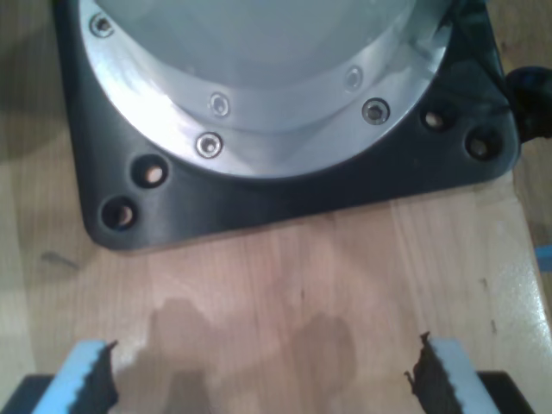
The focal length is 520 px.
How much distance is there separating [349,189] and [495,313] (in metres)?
0.063

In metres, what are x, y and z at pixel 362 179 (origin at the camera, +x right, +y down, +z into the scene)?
(0.026, -0.010, 0.162)

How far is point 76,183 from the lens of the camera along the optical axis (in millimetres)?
184

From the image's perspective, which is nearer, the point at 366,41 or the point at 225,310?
the point at 366,41

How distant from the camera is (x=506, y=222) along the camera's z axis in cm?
17.6

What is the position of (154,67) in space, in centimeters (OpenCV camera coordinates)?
(-2.7, -3.2, 11.7)

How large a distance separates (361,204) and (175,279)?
68 millimetres

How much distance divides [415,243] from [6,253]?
5.47 inches

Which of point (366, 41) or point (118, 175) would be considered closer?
point (366, 41)

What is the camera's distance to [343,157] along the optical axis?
0.522 ft

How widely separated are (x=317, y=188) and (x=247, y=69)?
0.071m

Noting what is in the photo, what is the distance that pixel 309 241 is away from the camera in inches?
7.00

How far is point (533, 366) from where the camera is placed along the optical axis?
0.170 meters

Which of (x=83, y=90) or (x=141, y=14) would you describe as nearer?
(x=141, y=14)

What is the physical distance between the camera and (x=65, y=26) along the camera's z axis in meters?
0.185

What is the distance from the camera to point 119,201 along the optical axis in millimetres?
178

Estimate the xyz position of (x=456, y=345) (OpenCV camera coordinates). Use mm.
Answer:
(40, 30, 119)

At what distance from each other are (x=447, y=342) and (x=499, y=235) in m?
0.069

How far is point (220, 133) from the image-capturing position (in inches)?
6.05

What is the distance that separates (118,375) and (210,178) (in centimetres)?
7.2

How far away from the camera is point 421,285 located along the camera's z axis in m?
0.174
